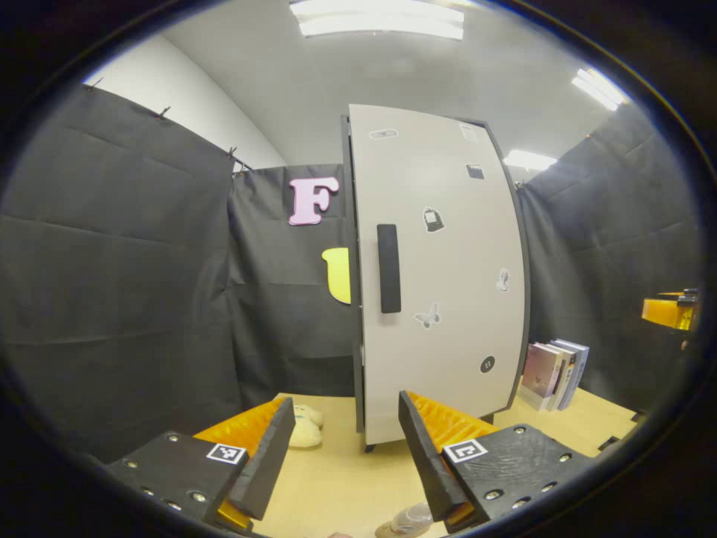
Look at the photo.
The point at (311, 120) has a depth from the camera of 248.0 cm.
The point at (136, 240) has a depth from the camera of 64.9 cm.
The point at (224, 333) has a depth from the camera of 104.0 cm.
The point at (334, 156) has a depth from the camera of 332.4 cm.
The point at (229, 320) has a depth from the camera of 110.9 cm.
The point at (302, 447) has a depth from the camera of 48.9 cm.
